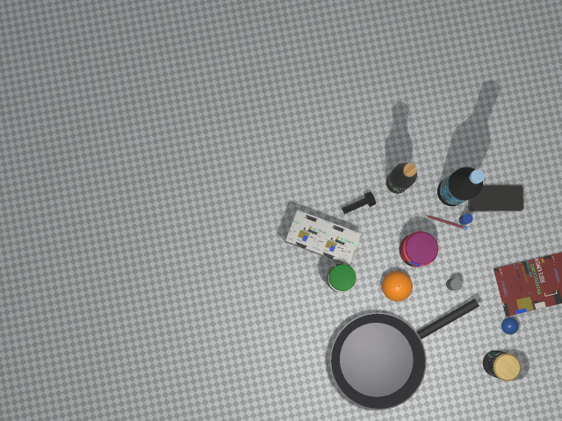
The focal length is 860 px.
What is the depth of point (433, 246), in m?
2.093
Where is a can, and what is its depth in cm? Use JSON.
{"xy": [501, 365], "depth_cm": 204.9}
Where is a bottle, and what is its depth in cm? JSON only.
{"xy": [401, 177], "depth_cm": 204.0}
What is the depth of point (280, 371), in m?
2.172
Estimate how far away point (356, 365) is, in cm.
216.8
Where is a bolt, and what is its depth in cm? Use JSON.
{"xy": [361, 203], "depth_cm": 218.7}
